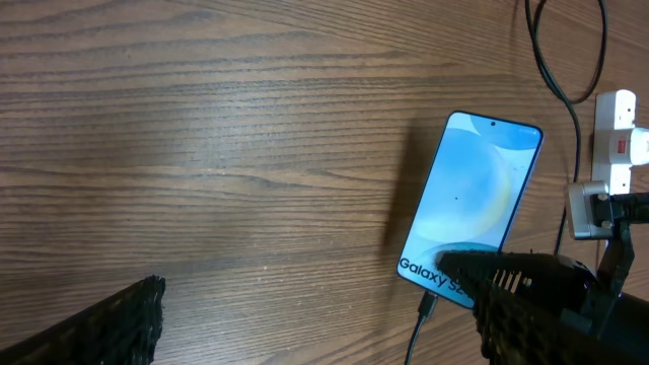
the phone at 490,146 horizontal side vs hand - Right.
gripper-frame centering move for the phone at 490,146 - 138 mm right / 20 mm down.
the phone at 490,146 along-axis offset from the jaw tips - 189 mm.
